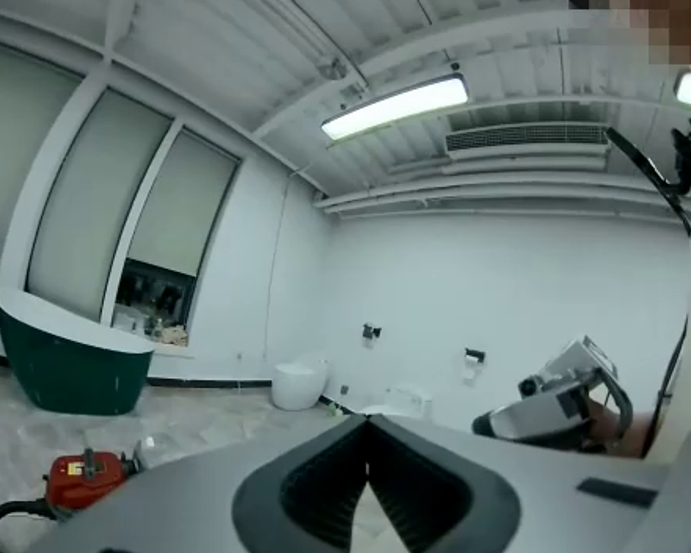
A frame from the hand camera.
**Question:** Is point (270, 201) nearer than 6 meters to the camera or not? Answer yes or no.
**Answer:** Yes.

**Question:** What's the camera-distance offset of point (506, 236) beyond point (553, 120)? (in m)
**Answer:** 0.71 meters.

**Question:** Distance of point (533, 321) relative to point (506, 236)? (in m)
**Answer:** 0.85 meters.

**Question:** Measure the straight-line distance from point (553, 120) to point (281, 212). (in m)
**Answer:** 2.89 meters.

